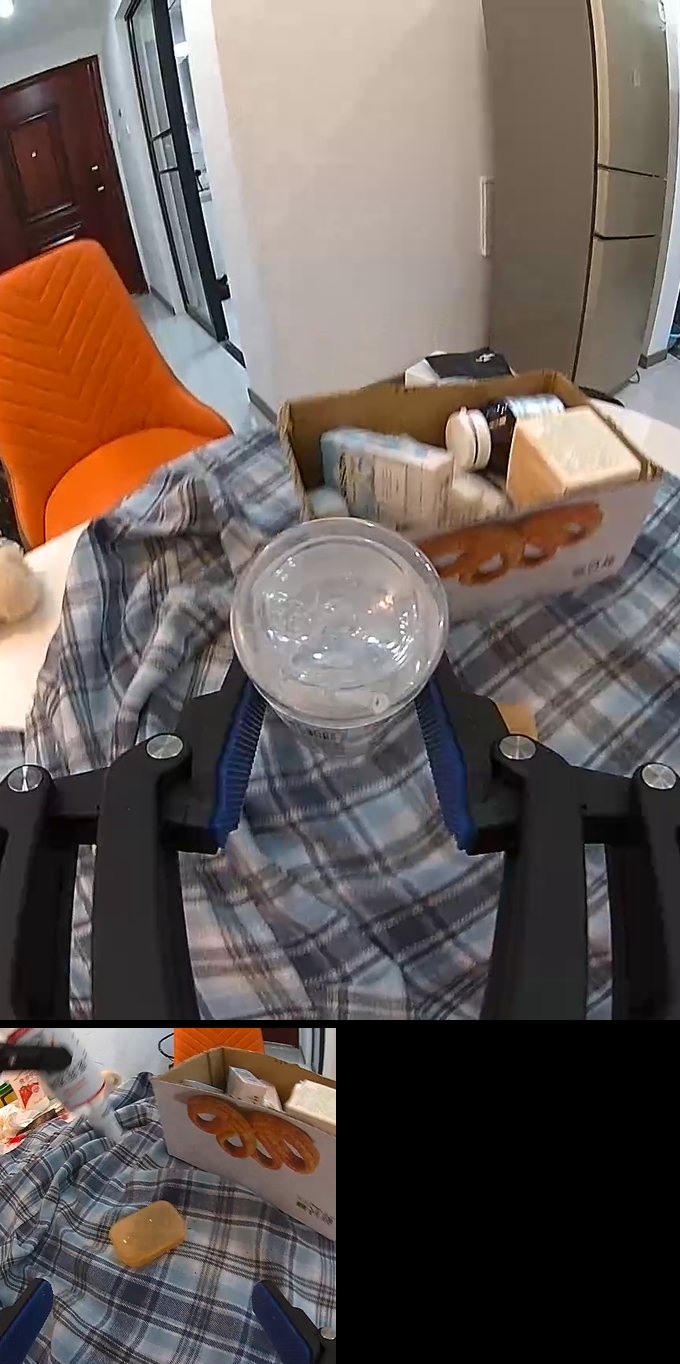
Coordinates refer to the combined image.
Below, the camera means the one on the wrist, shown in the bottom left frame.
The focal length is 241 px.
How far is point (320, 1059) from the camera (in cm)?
148.5
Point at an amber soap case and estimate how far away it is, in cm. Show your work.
Pixel: (148, 1233)
Opposite edges: (114, 1251), (182, 1216)
Size in the image = √((182 − 114)² + (1251 − 1216)²) = 76 px
Physical size ≈ 6.3 cm
Depth = focal length × physical size / size in the image = 241 × 6.3 / 76 = 20.0 cm
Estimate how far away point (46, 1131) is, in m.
0.377
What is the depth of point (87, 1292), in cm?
18.8
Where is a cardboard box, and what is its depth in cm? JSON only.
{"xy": [276, 1170], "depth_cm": 16.9}
